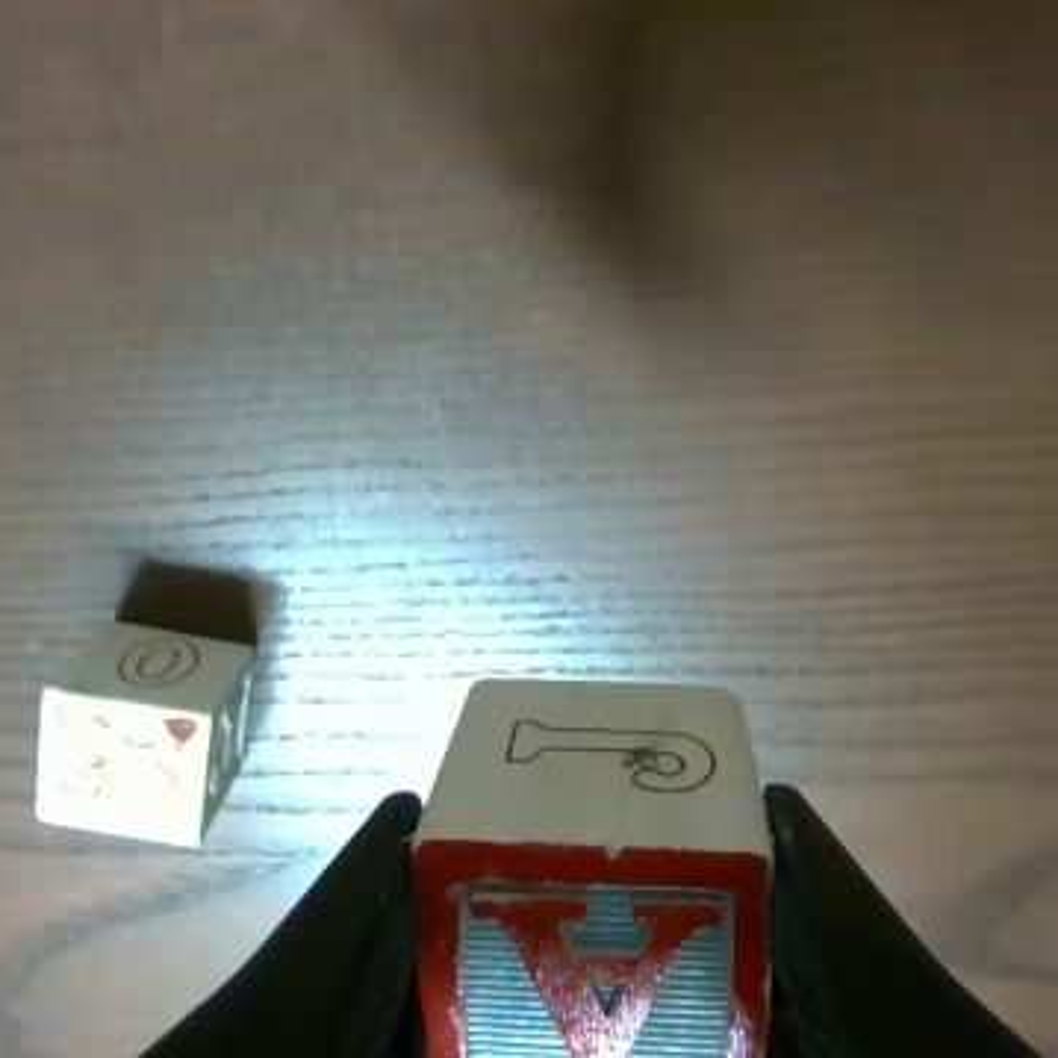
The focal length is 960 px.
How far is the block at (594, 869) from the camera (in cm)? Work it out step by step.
Physical size ≈ 2.8 cm
Endpoints: (414, 869), (770, 869)
Size in the image = 770 − 414 = 356 px
Depth = focal length × physical size / size in the image = 960 × 2.8 / 356 = 7.6 cm
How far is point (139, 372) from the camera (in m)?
0.182
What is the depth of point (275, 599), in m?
0.197
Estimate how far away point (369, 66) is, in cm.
16.7
